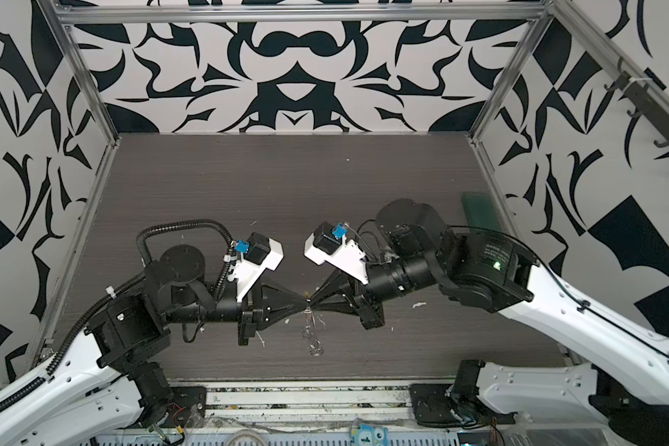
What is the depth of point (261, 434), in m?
0.729
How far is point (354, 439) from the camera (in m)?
0.710
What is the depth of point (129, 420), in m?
0.619
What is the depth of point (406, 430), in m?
0.732
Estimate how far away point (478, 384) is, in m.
0.646
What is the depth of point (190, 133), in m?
1.243
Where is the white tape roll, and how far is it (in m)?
(244, 432), 0.724 m
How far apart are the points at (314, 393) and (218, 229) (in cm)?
48.2
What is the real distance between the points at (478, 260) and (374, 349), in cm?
48.4
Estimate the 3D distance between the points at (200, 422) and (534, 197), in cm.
96.0
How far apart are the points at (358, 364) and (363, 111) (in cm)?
72.5
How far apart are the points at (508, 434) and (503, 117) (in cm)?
82.1
